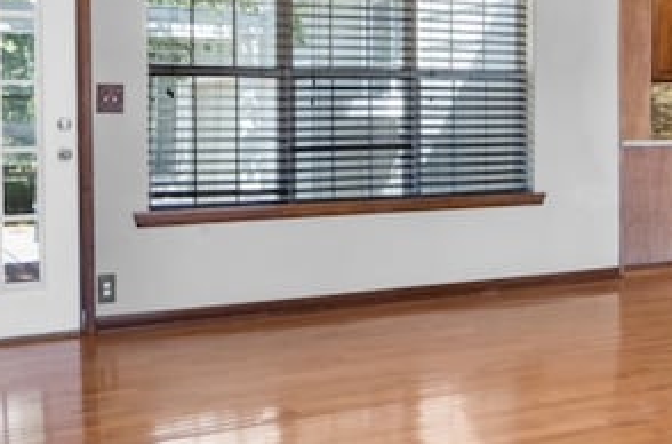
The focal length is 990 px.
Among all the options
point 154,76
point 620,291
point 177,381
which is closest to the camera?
point 177,381

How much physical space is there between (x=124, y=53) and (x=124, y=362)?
1.56 metres

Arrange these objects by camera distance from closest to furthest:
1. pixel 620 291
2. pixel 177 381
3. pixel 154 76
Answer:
pixel 177 381, pixel 154 76, pixel 620 291

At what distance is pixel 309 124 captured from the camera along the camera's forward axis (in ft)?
18.3

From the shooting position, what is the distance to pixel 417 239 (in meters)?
5.86

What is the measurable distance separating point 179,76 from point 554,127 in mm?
2485

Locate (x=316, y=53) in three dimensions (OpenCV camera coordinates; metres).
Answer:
(-0.11, -0.95, 5.53)

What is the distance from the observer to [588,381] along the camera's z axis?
162 inches

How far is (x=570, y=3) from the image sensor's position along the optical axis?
6.27m

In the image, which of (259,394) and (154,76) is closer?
(259,394)

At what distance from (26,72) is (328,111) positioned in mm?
1658

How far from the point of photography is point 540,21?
20.2 feet

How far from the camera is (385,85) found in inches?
227

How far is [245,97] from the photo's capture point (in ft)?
17.6

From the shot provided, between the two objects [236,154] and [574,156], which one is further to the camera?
[574,156]

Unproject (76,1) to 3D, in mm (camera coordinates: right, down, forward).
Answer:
(-1281, -1094, 4885)

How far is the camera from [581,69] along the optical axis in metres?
6.35

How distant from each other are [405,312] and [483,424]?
1.99m

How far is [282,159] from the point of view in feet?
18.1

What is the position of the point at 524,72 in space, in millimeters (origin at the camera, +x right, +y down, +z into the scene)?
(1201, -955, 6197)

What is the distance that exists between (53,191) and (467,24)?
105 inches

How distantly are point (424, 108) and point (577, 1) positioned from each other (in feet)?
4.37

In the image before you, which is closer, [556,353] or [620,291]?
[556,353]
